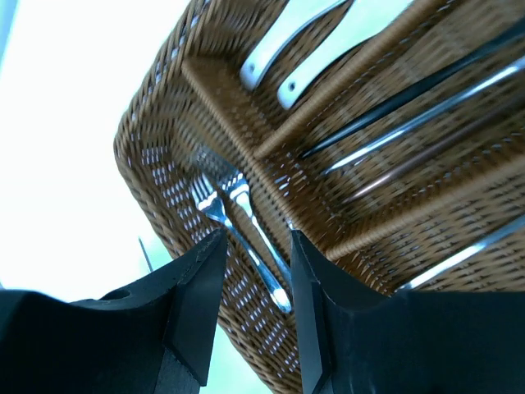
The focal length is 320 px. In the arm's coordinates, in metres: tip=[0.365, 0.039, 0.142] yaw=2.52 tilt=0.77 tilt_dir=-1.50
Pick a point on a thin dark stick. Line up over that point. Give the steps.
Thin dark stick: at (511, 34)
Where the gripper would land: (345, 179)
Gap right in the picture ≈ 0.087 m
Gap up in the picture ≈ 0.093 m
Picture right, in the arm's axes = (cos(yaw), sin(yaw)) = (cos(2.52), sin(2.52)) = (-0.813, 0.582)
Picture up, in the arm's axes = (-sin(yaw), cos(yaw)) = (-0.582, -0.813)
Move = gap right × picture right + gap up × picture up = 0.087 × (-0.813, 0.582) + 0.093 × (-0.582, -0.813) = (-0.125, -0.025) m
Goal = tip + move = (0.365, 0.039) + (-0.125, -0.025) = (0.240, 0.014) m
Distance to move = √((-0.125)² + (-0.025)²) = 0.127 m
Lined up to begin with (within 0.02 m)? 0.127 ≥ 0.02, so no
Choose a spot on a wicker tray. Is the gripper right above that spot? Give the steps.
Wicker tray: at (444, 189)
Where the gripper would land: (345, 179)
Gap right in the picture ≈ 0.069 m
Gap up in the picture ≈ 0.014 m (measured parallel to the ground, though from here the point appears below the landing spot)
Picture right, in the arm's axes = (cos(yaw), sin(yaw)) = (cos(2.52), sin(2.52)) = (-0.813, 0.582)
Picture up, in the arm's axes = (-sin(yaw), cos(yaw)) = (-0.582, -0.813)
Move = gap right × picture right + gap up × picture up = 0.069 × (-0.813, 0.582) + 0.014 × (-0.582, -0.813) = (-0.064, 0.029) m
Goal = tip + move = (0.365, 0.039) + (-0.064, 0.029) = (0.301, 0.068) m
Distance to move = √((-0.064)² + 0.029²) = 0.070 m
Lined up (within 0.02 m)? 0.070 ≥ 0.02, so no
